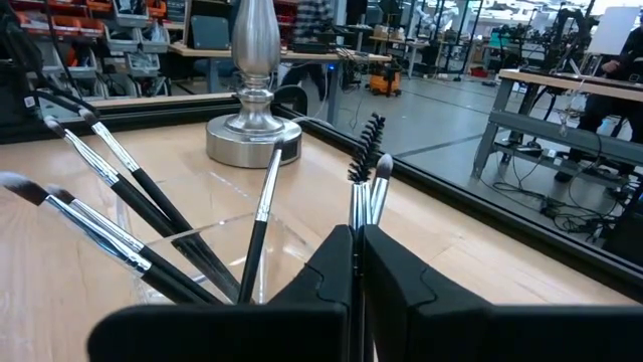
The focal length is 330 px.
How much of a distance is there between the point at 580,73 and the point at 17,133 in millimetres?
2892

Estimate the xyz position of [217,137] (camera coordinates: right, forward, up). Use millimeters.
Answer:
(-130, 398, 55)

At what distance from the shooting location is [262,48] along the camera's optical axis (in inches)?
14.87

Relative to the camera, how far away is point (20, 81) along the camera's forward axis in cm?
38.8

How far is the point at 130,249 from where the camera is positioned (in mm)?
125

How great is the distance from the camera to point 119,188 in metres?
0.169

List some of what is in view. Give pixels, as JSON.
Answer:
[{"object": "small clear plastic container", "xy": [217, 246]}, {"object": "small soft-tipped brush", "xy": [382, 173]}, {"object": "spiky mascara-style wand", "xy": [366, 151]}]

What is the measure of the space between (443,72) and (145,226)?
589.5cm

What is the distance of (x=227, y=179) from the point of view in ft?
1.205

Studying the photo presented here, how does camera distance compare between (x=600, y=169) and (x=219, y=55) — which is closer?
(x=219, y=55)

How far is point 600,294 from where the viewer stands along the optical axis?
0.262 m

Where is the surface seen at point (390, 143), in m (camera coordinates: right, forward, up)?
(0.630, 3.073, 0.370)

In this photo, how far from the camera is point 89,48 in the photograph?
5.330ft

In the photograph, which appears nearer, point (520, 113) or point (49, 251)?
point (49, 251)

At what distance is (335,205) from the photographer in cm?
34.1

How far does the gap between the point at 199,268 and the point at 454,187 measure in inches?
11.76

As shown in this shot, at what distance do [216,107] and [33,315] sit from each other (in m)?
0.418

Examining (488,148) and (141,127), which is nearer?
(141,127)
